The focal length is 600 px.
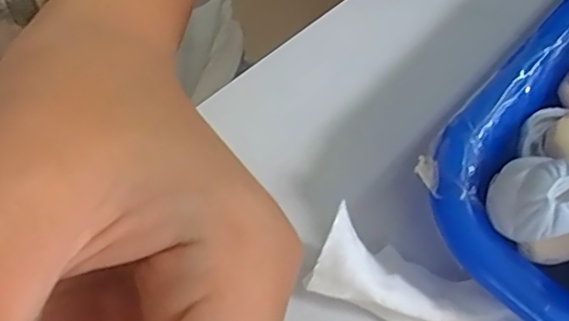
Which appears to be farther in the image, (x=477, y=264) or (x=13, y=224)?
(x=477, y=264)

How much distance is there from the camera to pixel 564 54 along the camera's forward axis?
0.157 m

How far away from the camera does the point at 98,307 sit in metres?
0.124

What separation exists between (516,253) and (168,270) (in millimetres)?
78

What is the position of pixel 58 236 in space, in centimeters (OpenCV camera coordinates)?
(-3.6, 1.2, 10.1)

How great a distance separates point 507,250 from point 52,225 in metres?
0.094

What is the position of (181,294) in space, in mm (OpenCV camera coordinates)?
(-16, 21, 98)

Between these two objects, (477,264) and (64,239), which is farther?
(477,264)

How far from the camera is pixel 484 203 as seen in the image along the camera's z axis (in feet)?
0.447

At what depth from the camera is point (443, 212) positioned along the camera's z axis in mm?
138

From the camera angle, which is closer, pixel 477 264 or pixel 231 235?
pixel 231 235

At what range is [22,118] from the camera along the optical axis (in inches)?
4.19

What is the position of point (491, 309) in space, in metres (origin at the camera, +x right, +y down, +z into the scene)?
(0.050, 0.036, 0.142)

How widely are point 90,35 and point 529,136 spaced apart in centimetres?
10.9

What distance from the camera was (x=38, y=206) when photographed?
10.0cm

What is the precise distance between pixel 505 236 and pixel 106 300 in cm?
8.6

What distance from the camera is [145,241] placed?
4.10 inches

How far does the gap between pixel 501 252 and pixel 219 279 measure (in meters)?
0.069

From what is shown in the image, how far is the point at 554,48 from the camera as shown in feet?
0.498

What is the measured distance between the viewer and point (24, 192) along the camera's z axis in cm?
10.0
